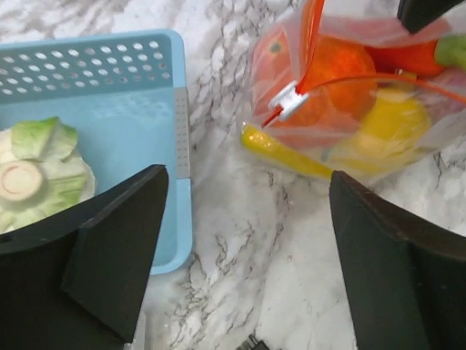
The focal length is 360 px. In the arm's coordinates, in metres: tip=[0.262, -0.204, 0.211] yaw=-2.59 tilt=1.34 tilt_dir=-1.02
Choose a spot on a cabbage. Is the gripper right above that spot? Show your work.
Cabbage: at (22, 180)
Going straight down, the gripper lands at: (259, 253)
Error right in the picture ≈ -0.173 m
Error up in the picture ≈ 0.039 m
Picture right, in the arm's axes = (cos(yaw), sin(yaw)) = (cos(-2.59), sin(-2.59)) = (-0.852, -0.524)
Picture up, in the arm's axes = (-sin(yaw), cos(yaw)) = (0.524, -0.852)
Move = error right * picture right + error up * picture up = -0.173 * (-0.852, -0.524) + 0.039 * (0.524, -0.852) = (0.168, 0.057) m
Target = tip + move = (0.262, -0.204) + (0.168, 0.057) = (0.430, -0.147) m
Distance to move = sqrt(0.168^2 + 0.057^2) = 0.177 m
Lined up (within 0.02 m)? 0.177 >= 0.02, so no
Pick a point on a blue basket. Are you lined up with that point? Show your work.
Blue basket: at (86, 67)
Going straight down, the gripper lands at: (259, 253)
Error right in the picture ≈ -0.168 m
Error up in the picture ≈ 0.167 m
Picture right, in the arm's axes = (cos(yaw), sin(yaw)) = (cos(-2.59), sin(-2.59)) = (-0.852, -0.524)
Picture up, in the arm's axes = (-sin(yaw), cos(yaw)) = (0.524, -0.852)
Move = error right * picture right + error up * picture up = -0.168 * (-0.852, -0.524) + 0.167 * (0.524, -0.852) = (0.231, -0.054) m
Target = tip + move = (0.262, -0.204) + (0.231, -0.054) = (0.493, -0.258) m
Distance to move = sqrt(0.231^2 + (-0.054)^2) = 0.237 m
Lined up (within 0.02 m)? 0.237 >= 0.02, so no
